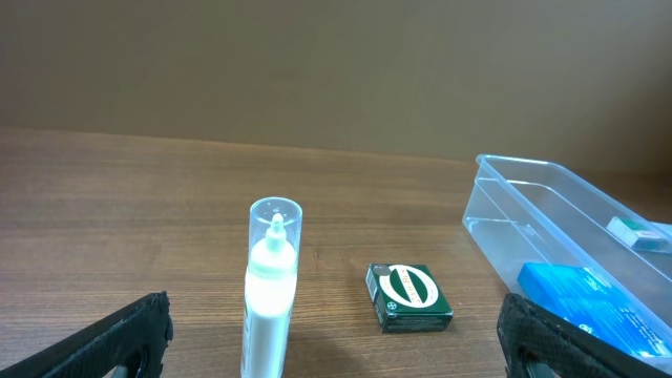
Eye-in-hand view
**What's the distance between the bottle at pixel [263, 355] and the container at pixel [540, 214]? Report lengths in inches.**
They're about 11.1 in apart.

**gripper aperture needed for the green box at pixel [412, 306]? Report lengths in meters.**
Looks like 0.068 m.

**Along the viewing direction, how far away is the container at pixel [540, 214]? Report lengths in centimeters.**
Estimated at 32.8 cm.

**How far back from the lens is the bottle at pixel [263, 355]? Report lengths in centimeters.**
Somewhere near 20.0 cm.

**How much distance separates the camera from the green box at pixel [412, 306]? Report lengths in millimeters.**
Roughly 301 mm from the viewpoint.

